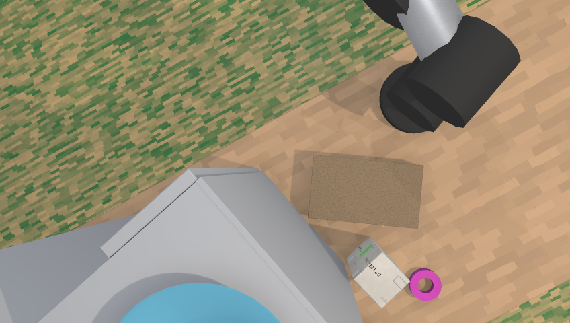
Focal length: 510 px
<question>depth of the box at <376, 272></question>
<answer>874 mm</answer>
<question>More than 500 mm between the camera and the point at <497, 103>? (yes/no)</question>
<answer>yes</answer>
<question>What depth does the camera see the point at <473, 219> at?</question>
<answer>1065 mm</answer>
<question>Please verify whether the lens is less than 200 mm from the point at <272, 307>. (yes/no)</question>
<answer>no</answer>
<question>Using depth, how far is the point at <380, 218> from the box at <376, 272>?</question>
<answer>174 mm</answer>
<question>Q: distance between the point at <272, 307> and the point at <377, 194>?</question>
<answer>587 mm</answer>
